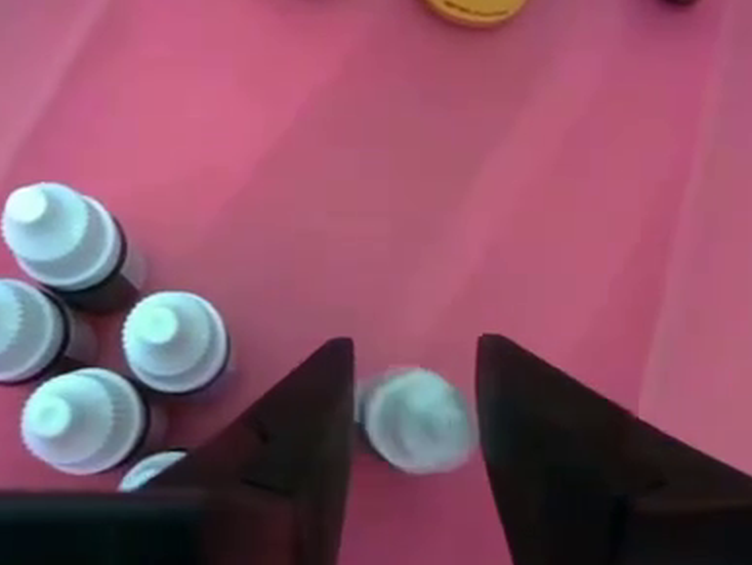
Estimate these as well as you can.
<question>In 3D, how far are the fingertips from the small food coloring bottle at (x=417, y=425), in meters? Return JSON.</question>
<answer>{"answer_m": 0.011}</answer>
